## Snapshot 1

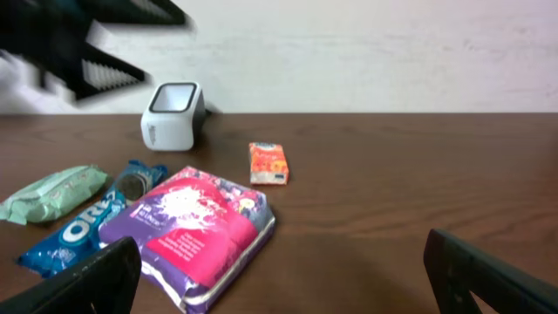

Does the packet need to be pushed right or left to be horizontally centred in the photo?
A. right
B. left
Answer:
A.
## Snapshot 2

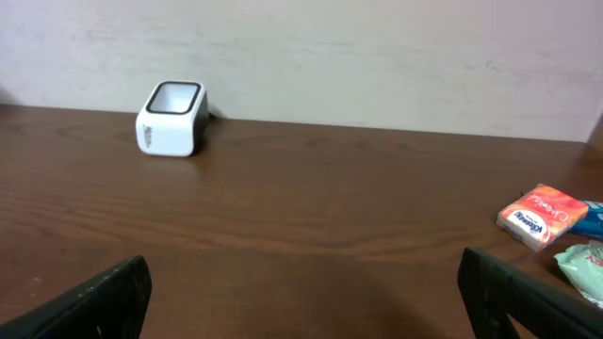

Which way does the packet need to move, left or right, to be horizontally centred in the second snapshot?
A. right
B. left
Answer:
B.
